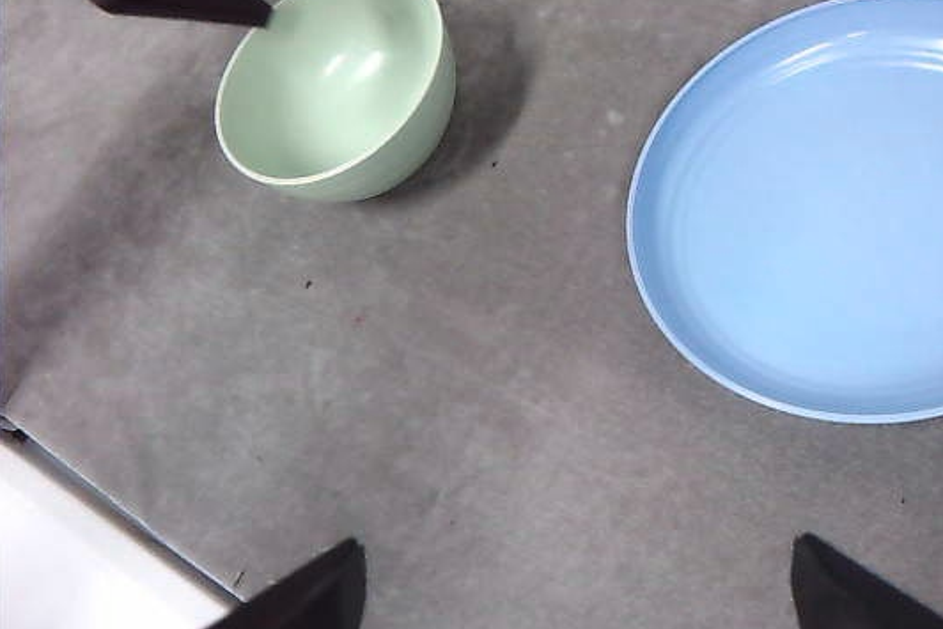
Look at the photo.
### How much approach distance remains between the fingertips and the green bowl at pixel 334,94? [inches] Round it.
15 in

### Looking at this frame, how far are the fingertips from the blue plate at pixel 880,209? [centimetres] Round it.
28 cm

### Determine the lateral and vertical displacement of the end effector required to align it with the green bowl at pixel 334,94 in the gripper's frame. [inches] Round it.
left by 6 in / up by 2 in

